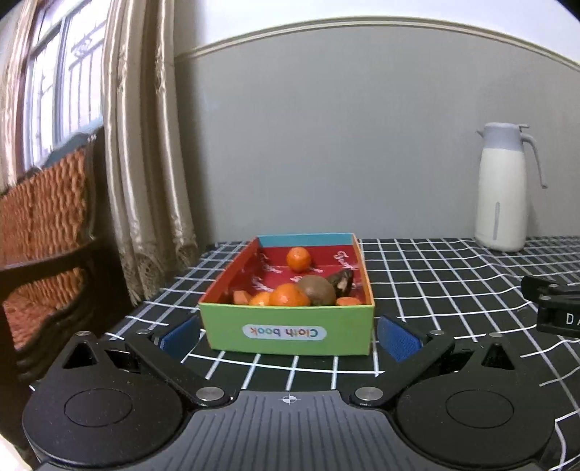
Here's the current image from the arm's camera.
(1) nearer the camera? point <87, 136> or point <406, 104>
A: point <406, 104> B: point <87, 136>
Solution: A
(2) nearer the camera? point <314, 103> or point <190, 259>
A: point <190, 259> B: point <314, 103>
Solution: B
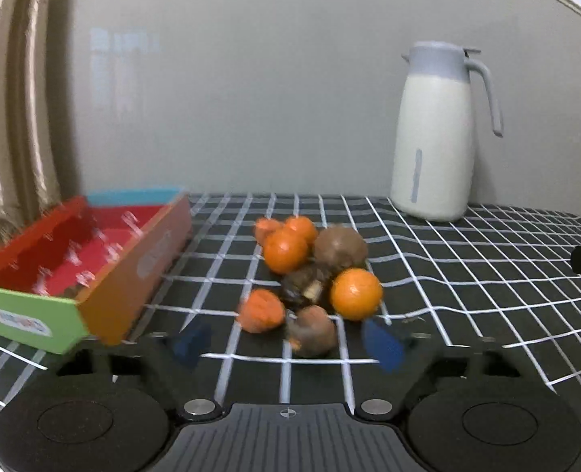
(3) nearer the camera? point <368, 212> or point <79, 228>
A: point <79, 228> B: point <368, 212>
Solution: A
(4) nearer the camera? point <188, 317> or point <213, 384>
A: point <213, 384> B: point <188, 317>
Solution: A
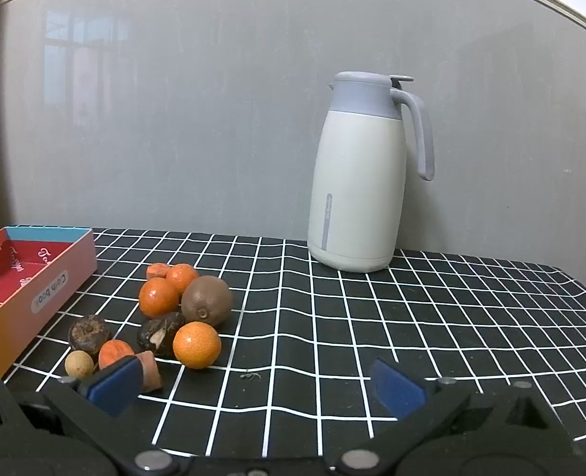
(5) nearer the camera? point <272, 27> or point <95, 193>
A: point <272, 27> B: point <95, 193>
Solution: A
